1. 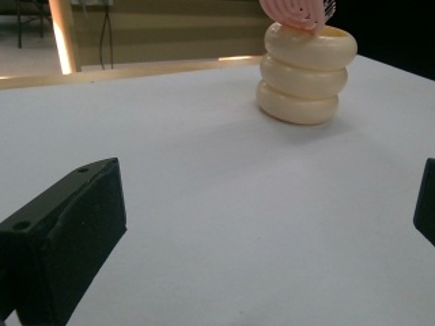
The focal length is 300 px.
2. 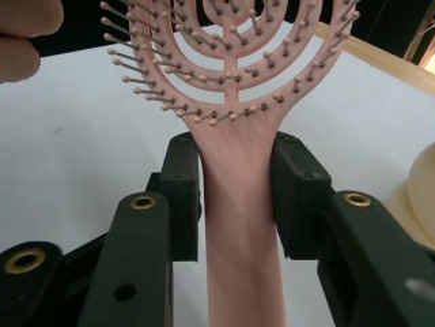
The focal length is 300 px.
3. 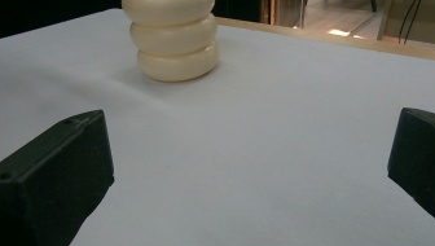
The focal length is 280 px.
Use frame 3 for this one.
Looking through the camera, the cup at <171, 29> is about 30 cm away.
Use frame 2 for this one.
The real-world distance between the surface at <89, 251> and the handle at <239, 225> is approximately 4 cm.
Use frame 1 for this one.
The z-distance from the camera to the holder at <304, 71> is 31 cm.
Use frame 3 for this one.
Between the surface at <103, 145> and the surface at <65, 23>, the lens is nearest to the surface at <103, 145>.
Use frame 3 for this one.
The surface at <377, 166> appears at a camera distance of 19 cm.
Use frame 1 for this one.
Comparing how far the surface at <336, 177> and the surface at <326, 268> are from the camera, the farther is the surface at <336, 177>.
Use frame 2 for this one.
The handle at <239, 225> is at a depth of 9 cm.
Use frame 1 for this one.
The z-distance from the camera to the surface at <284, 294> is 17 cm.
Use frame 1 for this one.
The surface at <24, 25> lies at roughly 308 cm from the camera.
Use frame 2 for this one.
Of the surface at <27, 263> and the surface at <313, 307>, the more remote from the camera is the surface at <313, 307>.
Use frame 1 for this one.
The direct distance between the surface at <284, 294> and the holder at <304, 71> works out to 23 cm.
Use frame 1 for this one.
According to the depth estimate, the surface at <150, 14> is 148 cm from the camera.
